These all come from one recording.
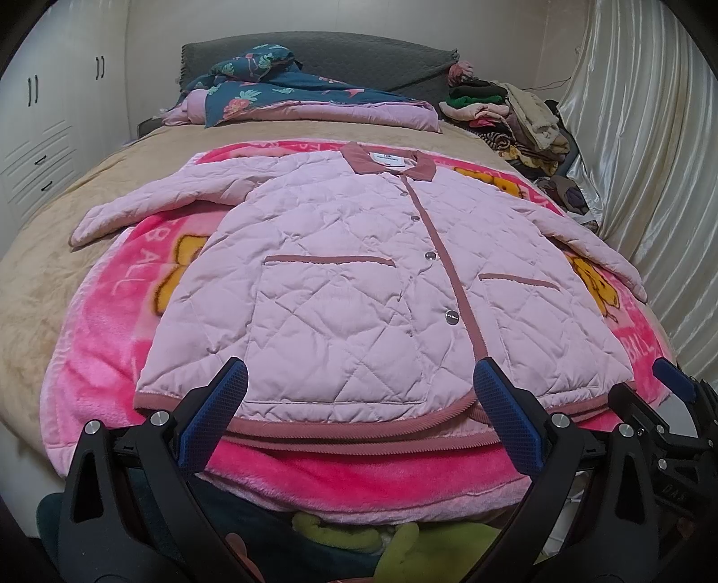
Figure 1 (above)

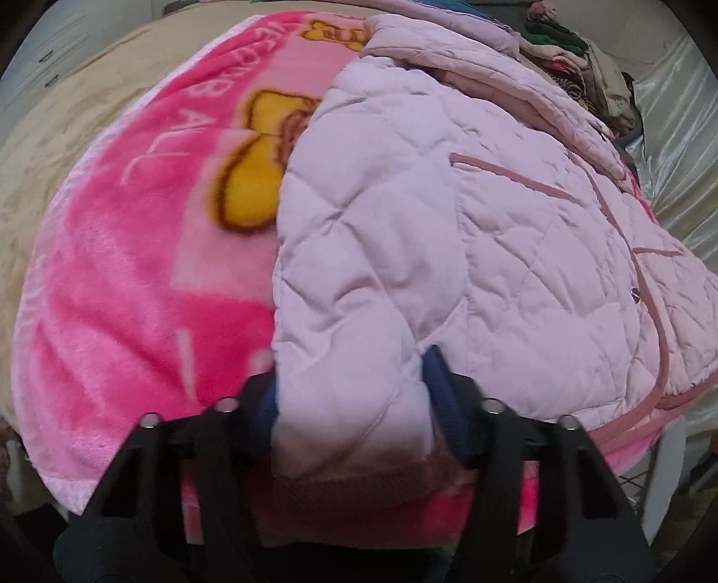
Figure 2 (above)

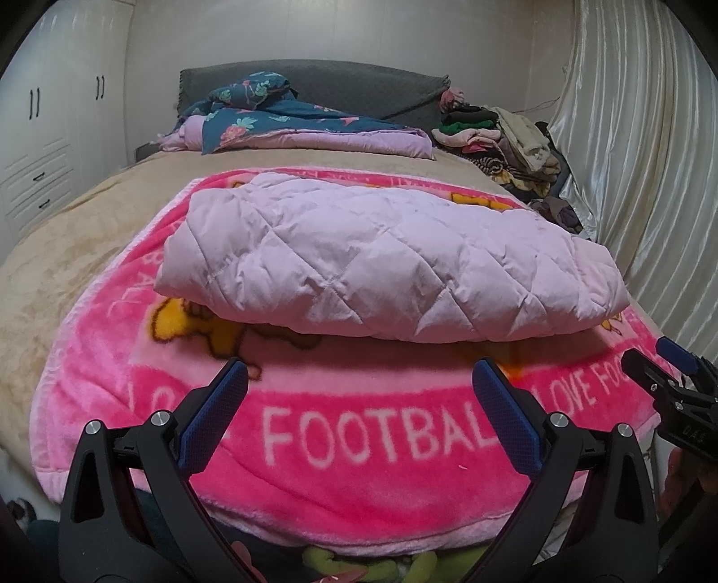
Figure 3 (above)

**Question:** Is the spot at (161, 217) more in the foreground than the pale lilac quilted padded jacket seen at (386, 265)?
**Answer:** No

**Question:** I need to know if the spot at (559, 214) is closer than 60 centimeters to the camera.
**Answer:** No

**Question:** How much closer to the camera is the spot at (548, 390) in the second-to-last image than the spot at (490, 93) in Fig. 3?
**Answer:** 180.2 centimeters

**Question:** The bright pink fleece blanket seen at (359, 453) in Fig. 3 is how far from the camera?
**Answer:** 18.8 centimeters

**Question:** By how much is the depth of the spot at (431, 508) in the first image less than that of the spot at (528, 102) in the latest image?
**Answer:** 167.5 centimeters

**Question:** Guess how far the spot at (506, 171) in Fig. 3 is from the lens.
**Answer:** 160.2 centimeters

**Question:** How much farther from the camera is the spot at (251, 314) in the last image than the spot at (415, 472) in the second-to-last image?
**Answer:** 12.8 centimeters

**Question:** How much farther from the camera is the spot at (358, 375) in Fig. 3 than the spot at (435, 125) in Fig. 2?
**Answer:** 7.7 centimeters

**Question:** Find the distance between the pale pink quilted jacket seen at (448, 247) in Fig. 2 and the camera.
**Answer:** 12.4 centimeters

